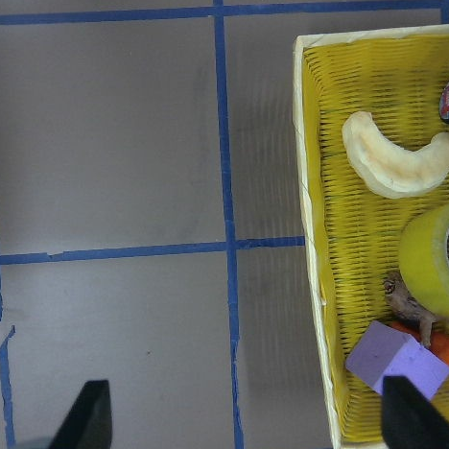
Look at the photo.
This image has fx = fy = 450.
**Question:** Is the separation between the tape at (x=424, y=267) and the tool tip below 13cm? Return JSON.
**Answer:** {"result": false}

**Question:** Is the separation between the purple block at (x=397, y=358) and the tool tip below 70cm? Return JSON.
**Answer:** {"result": true}

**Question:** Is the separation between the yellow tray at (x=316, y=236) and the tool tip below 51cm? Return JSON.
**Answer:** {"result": true}

